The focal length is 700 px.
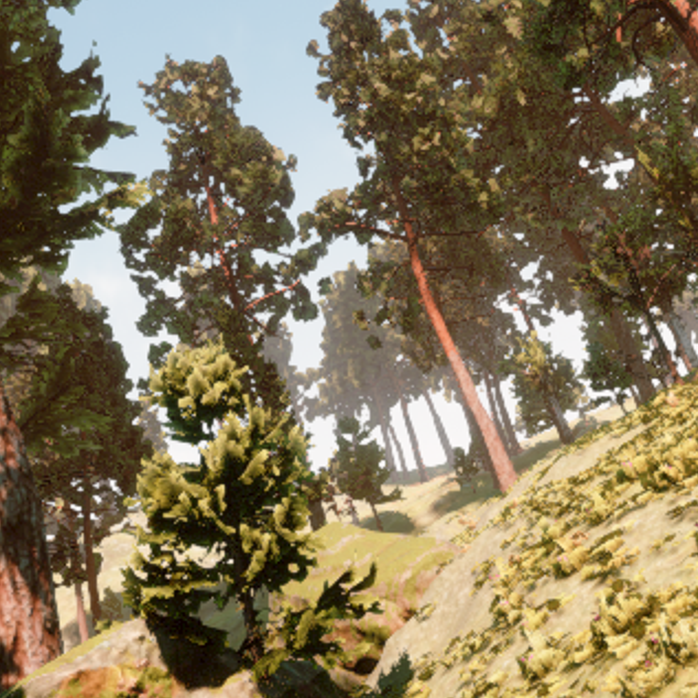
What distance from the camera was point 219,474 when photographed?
1307 centimetres

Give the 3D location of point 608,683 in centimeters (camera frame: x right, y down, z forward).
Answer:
(266, 343, 749)

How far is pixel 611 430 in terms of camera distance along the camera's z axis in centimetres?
1868

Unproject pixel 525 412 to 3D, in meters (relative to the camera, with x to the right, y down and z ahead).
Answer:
(13.08, 4.64, 53.22)

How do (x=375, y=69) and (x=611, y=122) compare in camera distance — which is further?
(x=611, y=122)

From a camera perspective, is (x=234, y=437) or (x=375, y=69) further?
(x=375, y=69)

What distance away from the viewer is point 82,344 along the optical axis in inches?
1591

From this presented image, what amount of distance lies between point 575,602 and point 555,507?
5332 millimetres

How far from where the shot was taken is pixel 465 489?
54.8 m

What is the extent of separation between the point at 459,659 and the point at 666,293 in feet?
105

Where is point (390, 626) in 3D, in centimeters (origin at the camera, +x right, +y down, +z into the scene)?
(104, 703, 1833)

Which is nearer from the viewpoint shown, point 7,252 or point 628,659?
point 628,659

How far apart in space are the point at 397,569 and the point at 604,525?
8296mm

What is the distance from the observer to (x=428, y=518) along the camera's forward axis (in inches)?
2046

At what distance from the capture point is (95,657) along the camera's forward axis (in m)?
12.4

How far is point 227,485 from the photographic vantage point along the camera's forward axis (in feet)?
44.5

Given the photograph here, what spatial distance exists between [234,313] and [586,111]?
26862 mm

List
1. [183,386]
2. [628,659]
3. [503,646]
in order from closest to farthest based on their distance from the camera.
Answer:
[628,659] → [503,646] → [183,386]

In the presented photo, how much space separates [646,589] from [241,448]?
23.3 feet

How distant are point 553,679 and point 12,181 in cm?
2571

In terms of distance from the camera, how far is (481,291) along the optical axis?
6802 centimetres

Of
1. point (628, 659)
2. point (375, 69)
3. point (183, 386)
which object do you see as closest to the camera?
point (628, 659)

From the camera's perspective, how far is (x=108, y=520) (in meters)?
57.0
